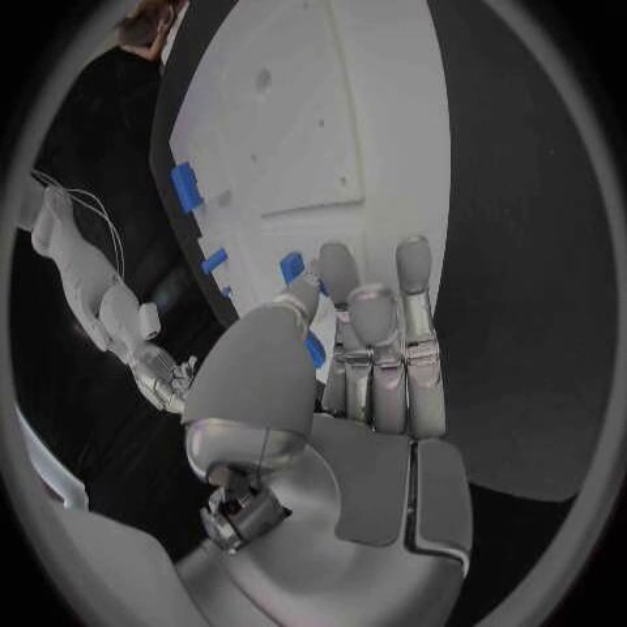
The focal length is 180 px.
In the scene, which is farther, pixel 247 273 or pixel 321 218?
pixel 247 273

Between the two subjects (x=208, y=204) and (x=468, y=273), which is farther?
(x=208, y=204)

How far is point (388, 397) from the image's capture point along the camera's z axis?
0.276 ft

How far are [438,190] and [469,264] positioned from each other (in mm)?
40

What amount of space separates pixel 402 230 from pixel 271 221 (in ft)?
0.382

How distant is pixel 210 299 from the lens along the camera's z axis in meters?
0.556

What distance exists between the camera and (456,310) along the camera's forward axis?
3.86 inches

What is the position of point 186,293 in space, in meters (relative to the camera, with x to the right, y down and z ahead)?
(-0.696, -0.085, 0.795)

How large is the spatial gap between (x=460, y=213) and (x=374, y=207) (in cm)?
5.0

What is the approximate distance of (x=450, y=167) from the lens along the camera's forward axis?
0.062 metres

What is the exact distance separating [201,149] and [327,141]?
6.20 inches

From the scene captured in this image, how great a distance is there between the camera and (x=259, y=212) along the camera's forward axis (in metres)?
0.150

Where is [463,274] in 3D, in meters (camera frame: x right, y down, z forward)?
(0.089, -0.019, 0.085)

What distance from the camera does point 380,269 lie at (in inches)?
4.57

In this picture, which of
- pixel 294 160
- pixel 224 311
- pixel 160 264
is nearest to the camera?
pixel 294 160

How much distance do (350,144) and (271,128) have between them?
0.203 ft

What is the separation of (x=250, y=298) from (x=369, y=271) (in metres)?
0.208

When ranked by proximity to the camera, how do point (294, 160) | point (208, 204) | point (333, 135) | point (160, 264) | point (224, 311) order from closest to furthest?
point (333, 135) < point (294, 160) < point (208, 204) < point (224, 311) < point (160, 264)

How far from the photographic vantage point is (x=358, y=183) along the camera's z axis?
0.089m

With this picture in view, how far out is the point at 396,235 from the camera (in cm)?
9.8

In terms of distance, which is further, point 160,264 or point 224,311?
point 160,264

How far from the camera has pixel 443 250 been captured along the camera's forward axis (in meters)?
0.084

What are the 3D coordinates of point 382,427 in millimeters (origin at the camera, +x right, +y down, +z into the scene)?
(36, 50, 85)
